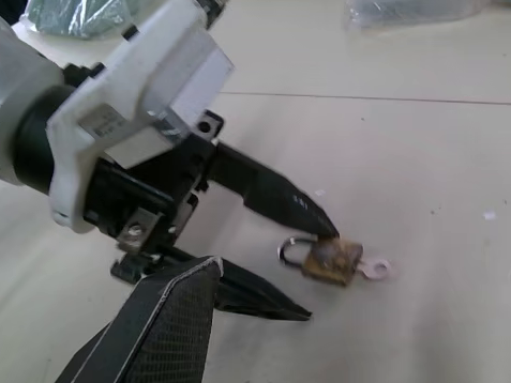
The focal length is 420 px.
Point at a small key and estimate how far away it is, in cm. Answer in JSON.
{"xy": [334, 260], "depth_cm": 20.0}
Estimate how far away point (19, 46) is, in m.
0.151
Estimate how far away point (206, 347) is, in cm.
9.1
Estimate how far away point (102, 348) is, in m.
0.064
